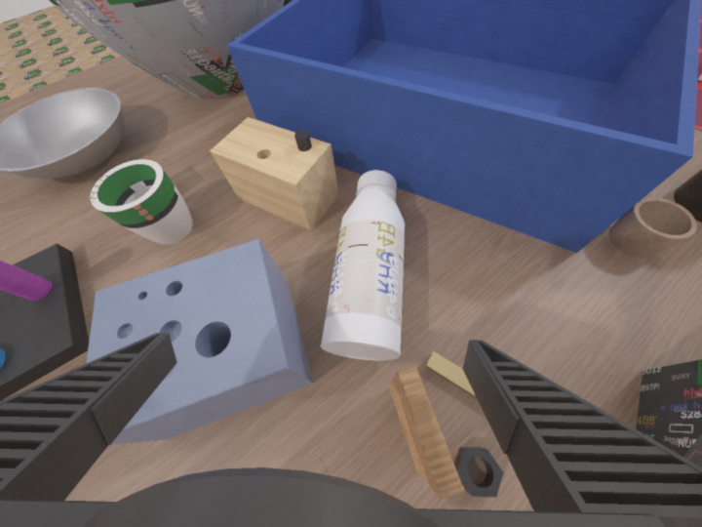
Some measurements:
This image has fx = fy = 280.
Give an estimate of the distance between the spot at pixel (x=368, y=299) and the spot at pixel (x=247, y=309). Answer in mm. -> 61
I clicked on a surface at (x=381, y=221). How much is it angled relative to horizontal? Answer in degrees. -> 18
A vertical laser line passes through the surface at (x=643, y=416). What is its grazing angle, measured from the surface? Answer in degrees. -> 0
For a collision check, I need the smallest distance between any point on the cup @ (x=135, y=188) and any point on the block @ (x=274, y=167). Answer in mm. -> 36
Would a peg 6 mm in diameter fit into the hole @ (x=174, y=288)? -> yes
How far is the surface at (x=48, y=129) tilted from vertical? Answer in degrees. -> 44
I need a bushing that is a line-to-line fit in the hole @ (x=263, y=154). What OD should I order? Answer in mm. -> 11
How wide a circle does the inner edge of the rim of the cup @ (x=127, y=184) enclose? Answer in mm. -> 41
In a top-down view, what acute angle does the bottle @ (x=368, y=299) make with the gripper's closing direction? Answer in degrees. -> 84
